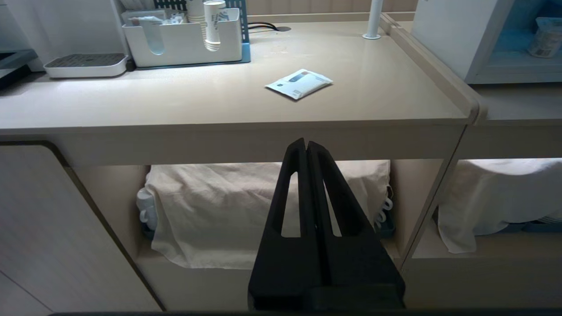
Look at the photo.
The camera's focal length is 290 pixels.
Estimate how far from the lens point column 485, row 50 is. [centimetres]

Approximately 56.4 cm.

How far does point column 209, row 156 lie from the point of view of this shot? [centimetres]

The camera is 58.6 cm from point column 209, row 156.

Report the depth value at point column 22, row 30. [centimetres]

68.3 cm.

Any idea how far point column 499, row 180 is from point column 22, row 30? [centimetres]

About 125.6 cm apart.

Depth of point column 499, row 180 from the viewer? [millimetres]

The camera is 790 mm from point column 499, row 180.

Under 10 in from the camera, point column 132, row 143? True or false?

False.

